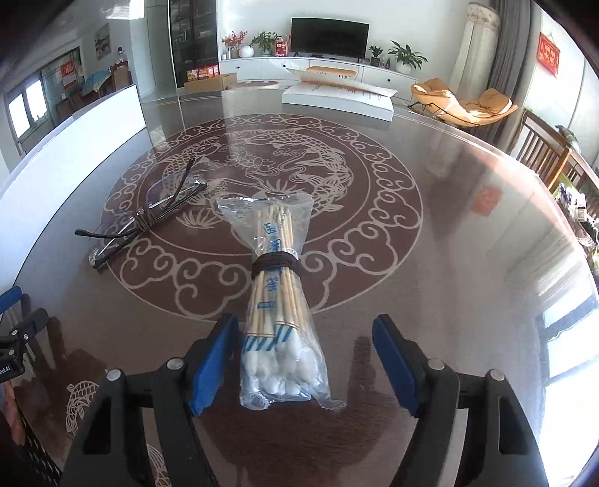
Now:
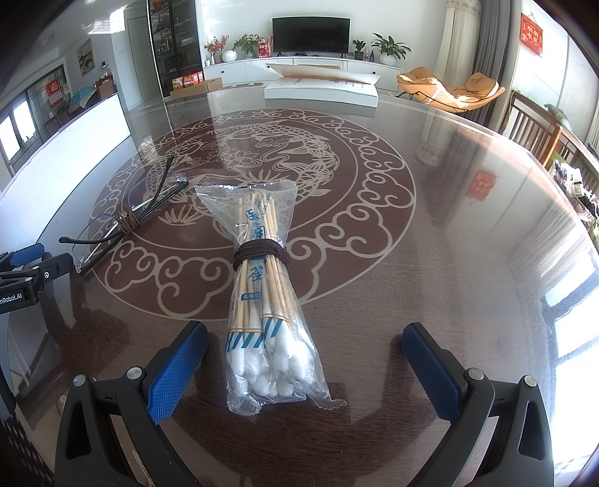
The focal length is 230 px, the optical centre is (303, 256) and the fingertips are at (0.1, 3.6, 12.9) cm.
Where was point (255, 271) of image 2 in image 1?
[270, 282]
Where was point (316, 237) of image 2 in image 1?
[328, 252]
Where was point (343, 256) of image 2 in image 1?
[352, 271]
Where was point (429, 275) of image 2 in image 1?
[430, 295]
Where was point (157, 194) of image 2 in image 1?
[176, 195]
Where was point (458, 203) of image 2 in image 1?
[461, 226]
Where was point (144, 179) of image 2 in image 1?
[160, 176]
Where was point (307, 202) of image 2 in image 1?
[322, 216]
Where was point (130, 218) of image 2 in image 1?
[148, 217]
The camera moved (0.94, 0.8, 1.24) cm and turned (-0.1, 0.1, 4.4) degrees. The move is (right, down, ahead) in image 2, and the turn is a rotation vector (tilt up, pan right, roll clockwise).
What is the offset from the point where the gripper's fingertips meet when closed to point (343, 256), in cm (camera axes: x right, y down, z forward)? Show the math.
Same point in image 1: (352, 271)
Lens distortion: small
With the camera's turn undone = (352, 271) rotated by (0.1, -0.1, -4.4) degrees = (353, 267)
Parallax in y = 267 - 256 = 11 px
Pixels from centre = 267 - 256 = 11 px
Depth = (focal length × move down - pixels from centre × move ahead) / parallax = (230 × 0.8 - 11 × 1.24) / 11 = (184 - 13.64) / 11 = 170.36 / 11 = 15.5 cm
Right of the camera = (x - centre x) × depth / focal length = (343 - 303) × 15.5 / 230 = 2.7 cm
Down from the camera = (y - centre y) × depth / focal length = (256 - 256) × 15.5 / 230 = 0.0 cm
Offset = (right, down, depth) - fingertips = (2.7, 0.0, 15.5) - (0.1, 3.6, 12.9) = (2.6, -3.6, 2.6) cm
Is that point where the fingertips would close? no
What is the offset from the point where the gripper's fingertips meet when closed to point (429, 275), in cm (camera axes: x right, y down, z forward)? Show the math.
Same point in image 1: (430, 295)
Lens distortion: noticeable, but triangulation still works here
With the camera's turn undone = (430, 295) rotated by (0.1, -0.1, -4.4) degrees = (432, 285)
Parallax in y = 285 - 275 = 10 px
Pixels from centre = 285 - 256 = 29 px
Depth = (focal length × move down - pixels from centre × move ahead) / parallax = (230 × 0.8 - 29 × 1.24) / 10 = (184 - 35.96) / 10 = 148.04 / 10 = 14.8 cm
Right of the camera ≈ 9.1 cm
Down from the camera ≈ 1.4 cm
Offset = (right, down, depth) - fingertips = (9.1, 1.4, 14.8) - (0.1, 3.6, 12.9) = (9.0, -2.2, 1.9) cm
Is that point where the fingertips would close? no
